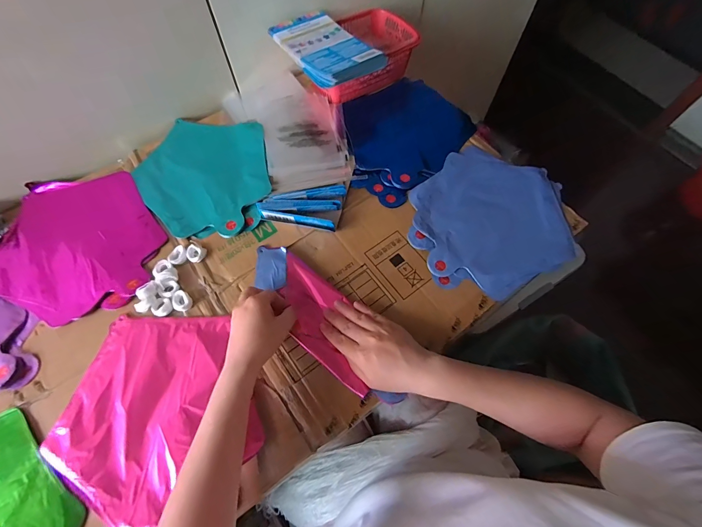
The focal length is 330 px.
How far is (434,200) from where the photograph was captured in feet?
1.715

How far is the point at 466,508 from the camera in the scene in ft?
0.915

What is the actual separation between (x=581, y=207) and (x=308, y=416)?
2.411 m

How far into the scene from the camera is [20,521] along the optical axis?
1.128 ft

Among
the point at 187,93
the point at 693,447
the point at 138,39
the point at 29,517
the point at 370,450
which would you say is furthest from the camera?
the point at 187,93

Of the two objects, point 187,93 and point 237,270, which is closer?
point 237,270

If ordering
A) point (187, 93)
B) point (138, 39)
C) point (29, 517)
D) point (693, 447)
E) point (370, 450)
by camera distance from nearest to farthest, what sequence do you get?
1. point (693, 447)
2. point (29, 517)
3. point (370, 450)
4. point (138, 39)
5. point (187, 93)

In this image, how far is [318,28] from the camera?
1.933ft

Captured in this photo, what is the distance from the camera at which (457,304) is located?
460 millimetres

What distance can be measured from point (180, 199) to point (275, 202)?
6.42 inches

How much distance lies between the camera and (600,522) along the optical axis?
8.80 inches

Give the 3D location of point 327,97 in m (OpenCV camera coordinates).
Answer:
(-0.045, -0.314, 0.621)

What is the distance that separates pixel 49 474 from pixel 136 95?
22.81 inches

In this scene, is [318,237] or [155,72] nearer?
[318,237]

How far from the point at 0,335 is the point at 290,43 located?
602 mm

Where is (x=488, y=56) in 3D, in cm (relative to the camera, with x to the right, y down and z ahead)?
(49.5, -74.3, 117.8)

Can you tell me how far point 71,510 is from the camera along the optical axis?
353 mm

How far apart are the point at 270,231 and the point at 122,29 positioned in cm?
42.1

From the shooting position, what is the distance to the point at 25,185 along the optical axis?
0.527m

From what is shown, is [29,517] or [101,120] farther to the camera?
[101,120]

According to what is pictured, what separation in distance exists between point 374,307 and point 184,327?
25.3 centimetres

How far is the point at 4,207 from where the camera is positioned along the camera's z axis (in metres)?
0.521

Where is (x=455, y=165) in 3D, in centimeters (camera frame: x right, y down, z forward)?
(17.6, -16.4, 55.2)
